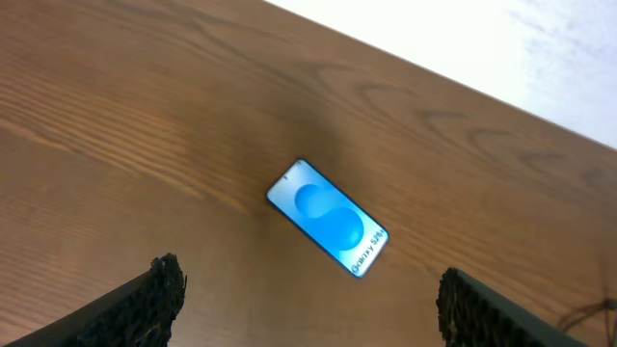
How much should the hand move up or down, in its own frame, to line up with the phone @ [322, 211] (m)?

The gripper should go 0.148 meters down.

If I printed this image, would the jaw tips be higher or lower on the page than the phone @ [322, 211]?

The jaw tips are lower in the image.

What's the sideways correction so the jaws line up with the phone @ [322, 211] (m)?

Around 0.015 meters to the right.

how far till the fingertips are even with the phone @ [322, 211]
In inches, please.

Roughly 10.6 inches.

